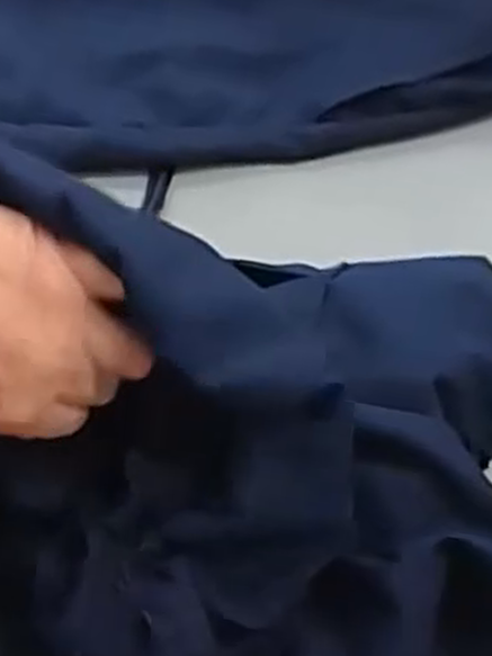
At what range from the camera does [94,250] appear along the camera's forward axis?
1.024 ft

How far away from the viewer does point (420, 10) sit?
556mm

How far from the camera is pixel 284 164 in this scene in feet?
1.76

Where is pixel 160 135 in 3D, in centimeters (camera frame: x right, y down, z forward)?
(-4.9, -10.2, 51.4)

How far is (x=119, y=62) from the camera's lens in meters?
0.53

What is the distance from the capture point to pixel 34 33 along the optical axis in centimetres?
51.9

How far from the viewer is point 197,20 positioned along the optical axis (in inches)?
21.66

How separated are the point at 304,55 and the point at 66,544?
1.091 feet

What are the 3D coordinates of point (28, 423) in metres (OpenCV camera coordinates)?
(-0.078, 0.034, 0.315)

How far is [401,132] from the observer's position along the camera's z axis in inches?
21.76

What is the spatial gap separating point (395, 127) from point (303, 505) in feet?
0.89

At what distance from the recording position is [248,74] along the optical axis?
542 millimetres

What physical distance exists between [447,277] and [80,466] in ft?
0.71

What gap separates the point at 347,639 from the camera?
37.0 centimetres

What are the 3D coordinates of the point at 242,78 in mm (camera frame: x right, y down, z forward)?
(-5, -137, 541)
